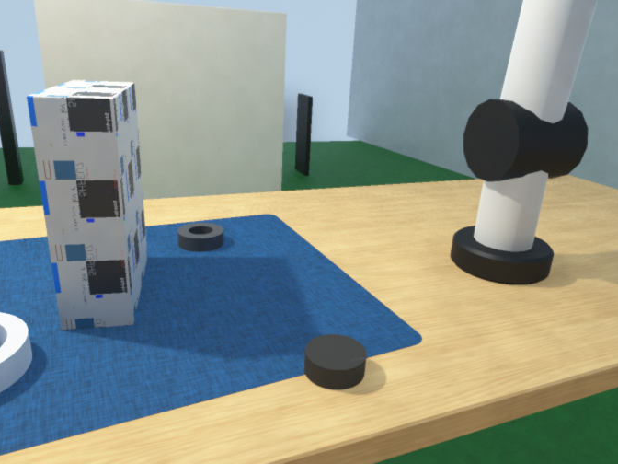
Need the closer of the spot at pixel (x=555, y=179) and the cap near (x=335, y=362) to the camera.
A: the spot at pixel (x=555, y=179) B: the cap near (x=335, y=362)
=> B
Depth-wise, the spot at pixel (x=112, y=257) or the spot at pixel (x=87, y=23): which comes first?
A: the spot at pixel (x=112, y=257) B: the spot at pixel (x=87, y=23)
=> A
Is the spot at pixel (x=573, y=9) nearer to the point the photo was taken from than the box near (x=91, y=199)?
A: Yes B: No
=> B
How far apart, point to point, are the cap near (x=335, y=362) and the spot at pixel (x=127, y=410)?
A: 7.5 cm B: 34.4 cm C: 16.1 cm
=> C
